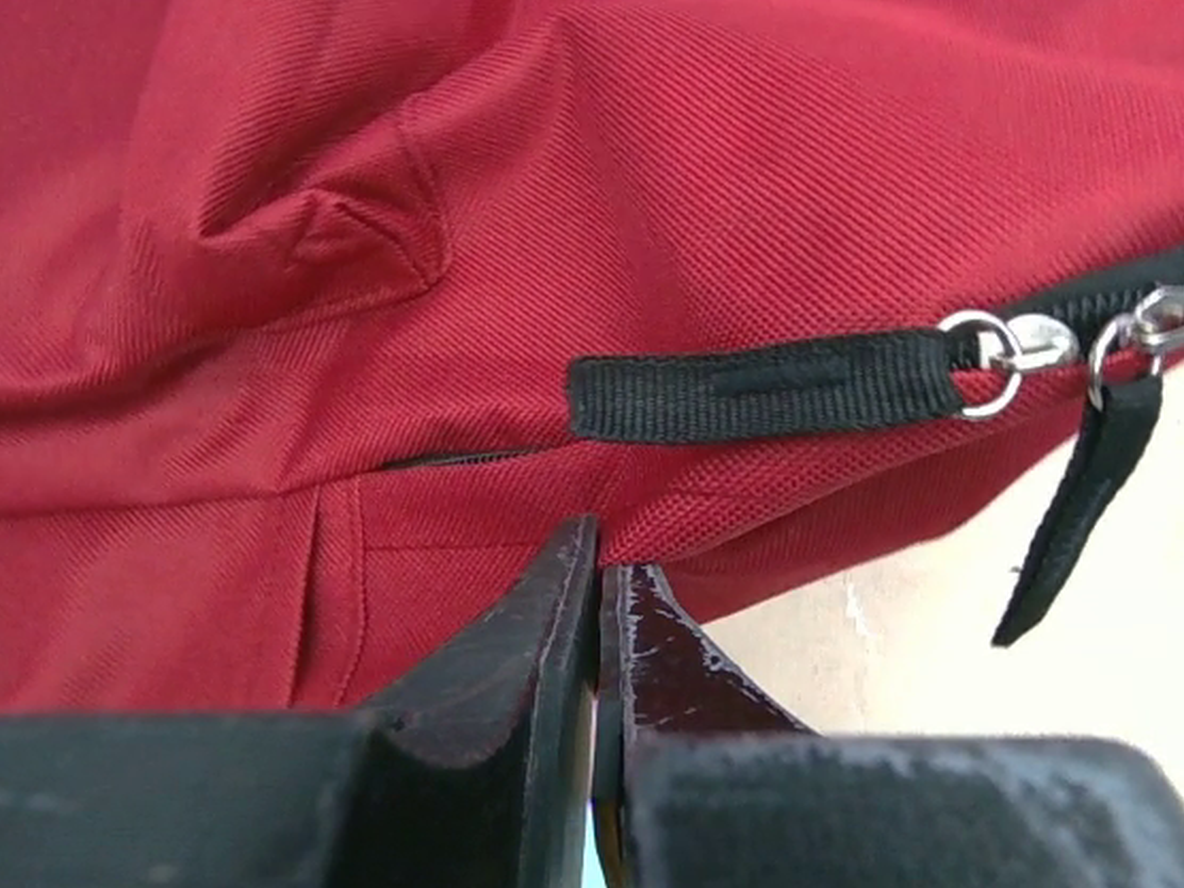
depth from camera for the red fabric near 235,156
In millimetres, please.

170 millimetres.

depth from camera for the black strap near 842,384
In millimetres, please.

132 millimetres.

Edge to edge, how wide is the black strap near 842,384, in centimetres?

1.3 centimetres.

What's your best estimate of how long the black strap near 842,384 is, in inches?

2.2 inches.

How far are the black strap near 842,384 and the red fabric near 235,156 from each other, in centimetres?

11.9 centimetres.

